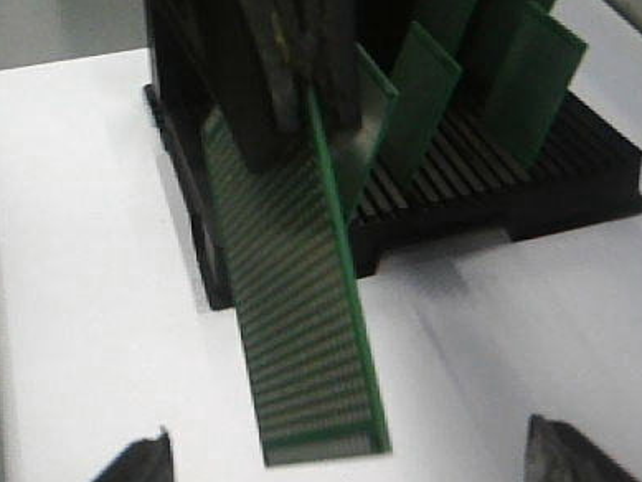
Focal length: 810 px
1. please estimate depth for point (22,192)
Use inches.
~19in
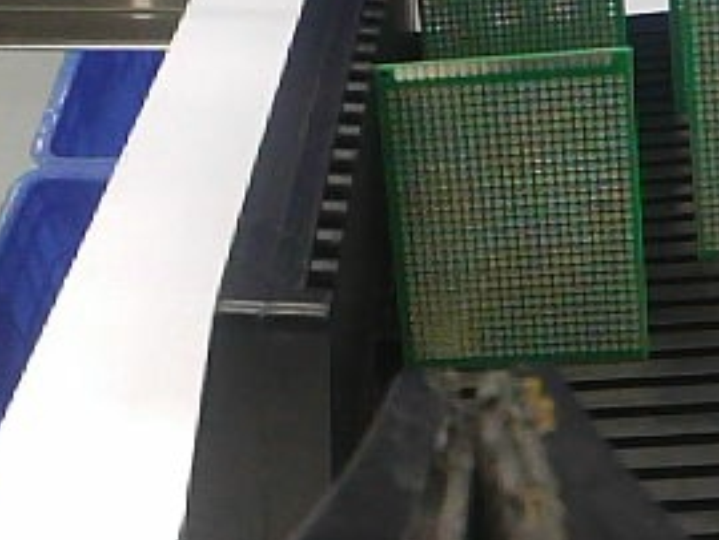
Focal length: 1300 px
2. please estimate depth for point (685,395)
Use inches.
~12in
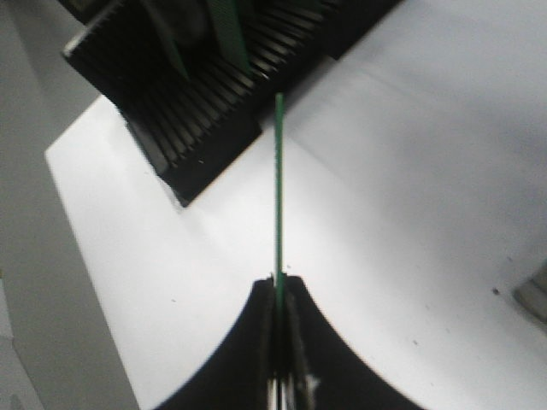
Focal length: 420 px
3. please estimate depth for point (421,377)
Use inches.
~9in
